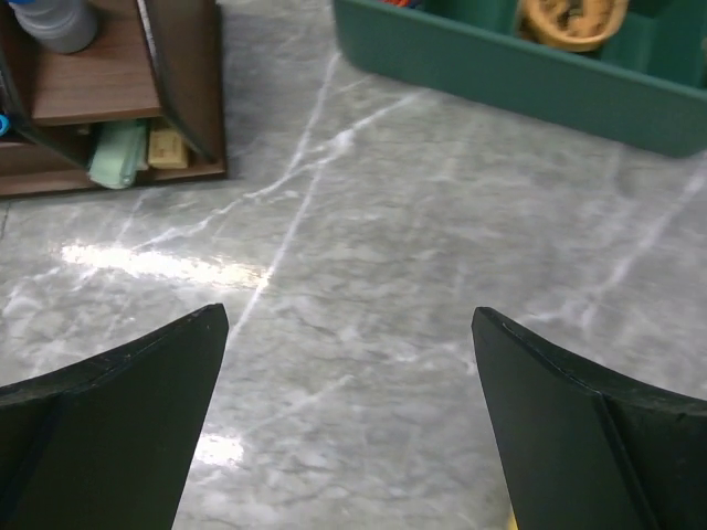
Pixel (507,31) sits 11.2 in from the camera.
The camera is separated from pixel (445,508) by 11.3 in.
The distance of pixel (504,258) from pixel (464,486) is about 6.2 in.
The distance from pixel (197,287) to pixel (449,119) is 8.6 in.
The straight-line distance between pixel (445,508) and pixel (641,176) is 10.9 in.
Pixel (449,119) is at a depth of 12.8 in.
